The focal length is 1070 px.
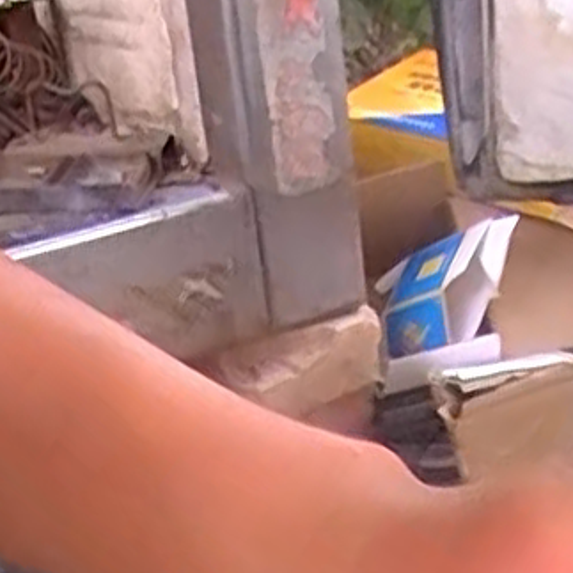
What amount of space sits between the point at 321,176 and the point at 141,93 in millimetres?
153

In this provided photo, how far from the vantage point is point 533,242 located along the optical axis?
0.818 meters

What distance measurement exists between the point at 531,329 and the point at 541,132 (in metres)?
0.329

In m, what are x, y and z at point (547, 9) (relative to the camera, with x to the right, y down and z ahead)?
(0.121, -0.128, 0.513)

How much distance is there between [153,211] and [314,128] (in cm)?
12.5

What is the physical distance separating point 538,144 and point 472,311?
276 millimetres

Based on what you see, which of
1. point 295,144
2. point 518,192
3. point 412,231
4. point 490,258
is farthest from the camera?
point 412,231

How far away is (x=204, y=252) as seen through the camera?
0.682 meters

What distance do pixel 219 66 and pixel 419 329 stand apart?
266mm

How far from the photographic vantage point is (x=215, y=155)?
2.287ft

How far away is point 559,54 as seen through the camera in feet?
1.691

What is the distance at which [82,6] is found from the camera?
0.811m

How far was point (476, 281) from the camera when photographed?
786mm

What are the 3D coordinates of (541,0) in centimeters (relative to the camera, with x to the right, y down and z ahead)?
(11.9, -13.2, 51.1)

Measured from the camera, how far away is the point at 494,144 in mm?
545

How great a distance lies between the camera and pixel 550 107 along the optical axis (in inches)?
20.46

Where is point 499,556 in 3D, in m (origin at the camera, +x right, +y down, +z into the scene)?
(0.032, 0.041, 0.160)

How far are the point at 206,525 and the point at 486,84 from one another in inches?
14.12

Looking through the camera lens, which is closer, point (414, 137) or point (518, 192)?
point (518, 192)

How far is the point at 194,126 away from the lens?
711 millimetres

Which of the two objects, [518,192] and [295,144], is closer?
[518,192]

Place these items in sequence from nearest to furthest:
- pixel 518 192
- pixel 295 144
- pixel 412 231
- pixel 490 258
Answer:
pixel 518 192 < pixel 295 144 < pixel 490 258 < pixel 412 231

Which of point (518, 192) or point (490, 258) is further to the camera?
point (490, 258)
